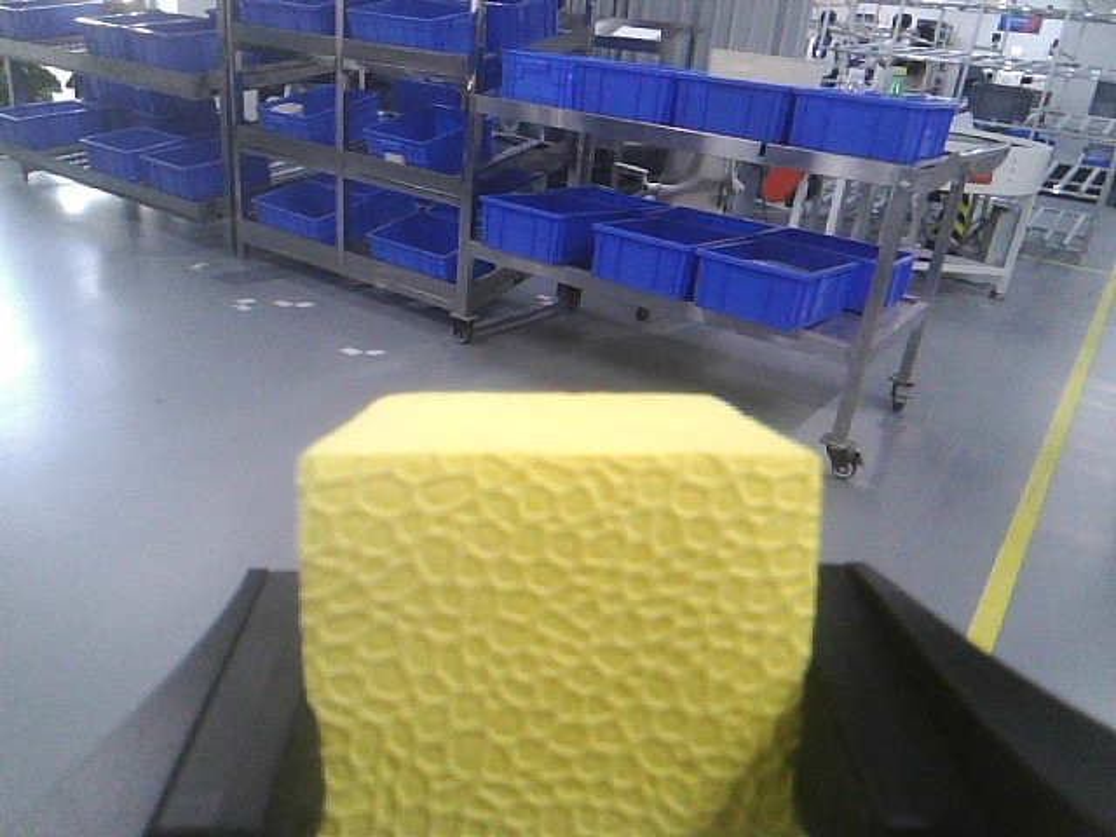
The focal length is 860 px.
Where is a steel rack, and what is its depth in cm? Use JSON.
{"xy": [883, 262], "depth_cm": 214.8}
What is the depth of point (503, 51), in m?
2.707
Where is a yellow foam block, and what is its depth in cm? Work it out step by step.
Position in the image: (558, 578)
Edge pixels: (300, 614), (815, 614)
Apparent size = 815 - 300 = 515 px
Actual size ~ 5.1 cm
Distance from the camera = focal length * actual size / apparent size = 860 * 5.1 / 515 = 8.5 cm
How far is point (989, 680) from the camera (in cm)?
8.2
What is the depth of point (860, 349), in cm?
222.0
